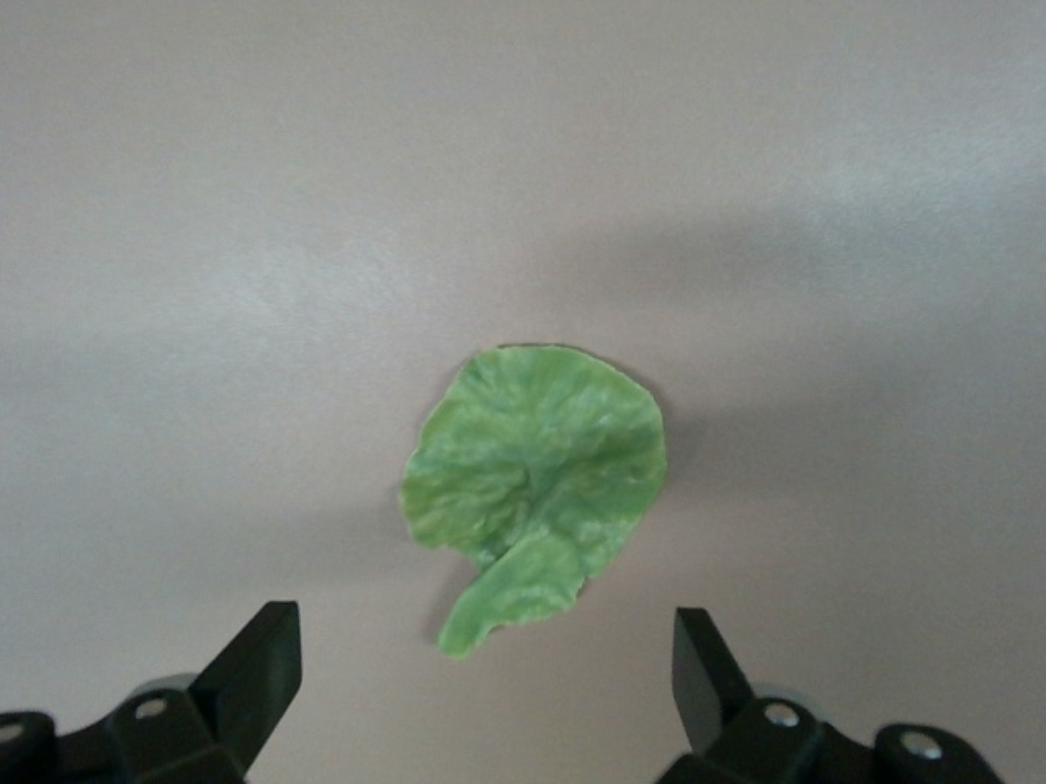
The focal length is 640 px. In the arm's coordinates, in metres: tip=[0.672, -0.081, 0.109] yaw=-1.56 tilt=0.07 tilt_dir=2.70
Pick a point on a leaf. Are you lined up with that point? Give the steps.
Leaf: pixel (535, 466)
Where the gripper would land: (511, 506)
Offset right in the image ≈ 0.010 m
Offset up in the image ≈ 0.017 m
Image right, in the arm's axes = (cos(yaw), sin(yaw)) = (cos(-1.56), sin(-1.56)) = (0.011, -1.000)
Image up, in the arm's axes = (-sin(yaw), cos(yaw)) = (1.000, 0.011)
Move = offset right × image right + offset up × image up = 0.010 × (0.011, -1.000) + 0.017 × (1.000, 0.011) = (0.017, -0.010) m
New position = tip + move = (0.672, -0.081) + (0.017, -0.010) = (0.689, -0.091) m
Distance to move = √(0.017² + (-0.010)²) = 0.01972 m
Lined up (within 0.02 m)? 0.01972 < 0.02, so yes
